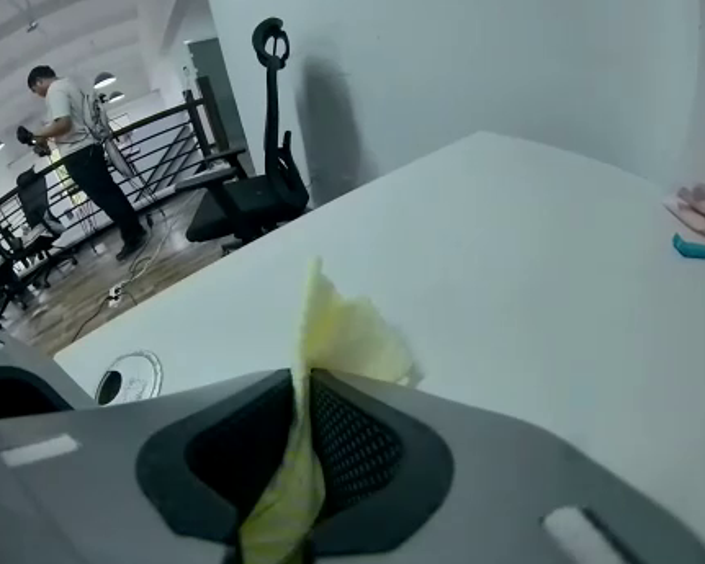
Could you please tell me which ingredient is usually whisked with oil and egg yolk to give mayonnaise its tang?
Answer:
Lemon juice or vinegar
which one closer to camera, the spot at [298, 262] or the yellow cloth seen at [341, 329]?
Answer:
The yellow cloth seen at [341, 329].
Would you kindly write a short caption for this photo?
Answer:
Gripper holding yellow fabric over a white table
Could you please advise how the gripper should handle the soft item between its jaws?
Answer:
Keep a gentle but steady grip and lift it slowly so the thin material doesn't slip or tear.
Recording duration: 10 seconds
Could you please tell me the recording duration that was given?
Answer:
10 seconds
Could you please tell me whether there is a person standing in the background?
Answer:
Yes, there is.
